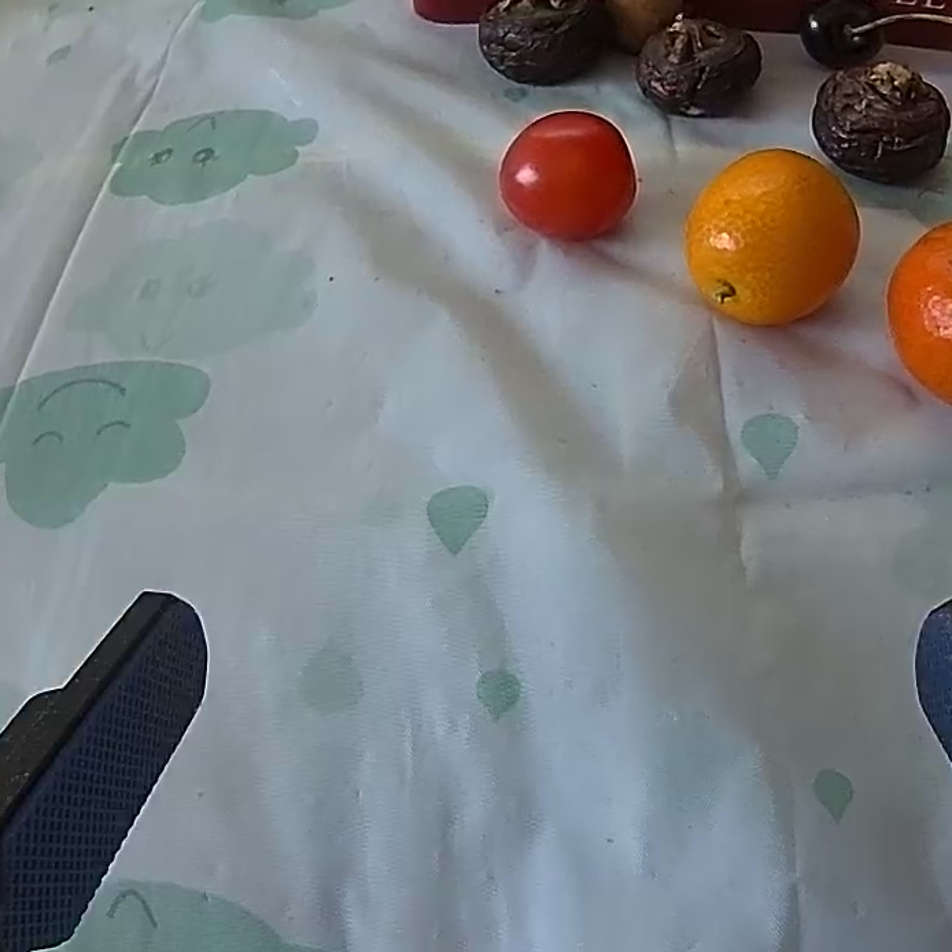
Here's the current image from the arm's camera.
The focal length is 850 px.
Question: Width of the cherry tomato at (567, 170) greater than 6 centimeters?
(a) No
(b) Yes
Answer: a

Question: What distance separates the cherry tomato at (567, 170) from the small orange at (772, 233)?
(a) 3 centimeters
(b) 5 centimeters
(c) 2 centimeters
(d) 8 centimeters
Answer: b

